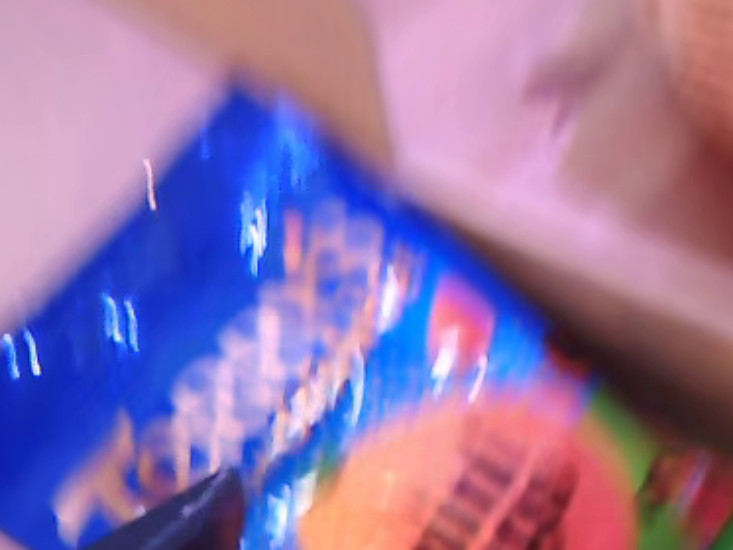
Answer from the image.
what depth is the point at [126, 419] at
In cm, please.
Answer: Depth: 19.7 cm.
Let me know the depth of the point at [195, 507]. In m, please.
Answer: It's roughly 0.119 m from the lens.
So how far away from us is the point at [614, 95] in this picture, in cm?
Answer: Around 30.2 cm.
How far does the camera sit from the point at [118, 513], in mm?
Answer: Roughly 193 mm.
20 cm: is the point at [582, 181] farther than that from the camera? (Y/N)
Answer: Y
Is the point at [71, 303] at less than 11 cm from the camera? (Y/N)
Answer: N
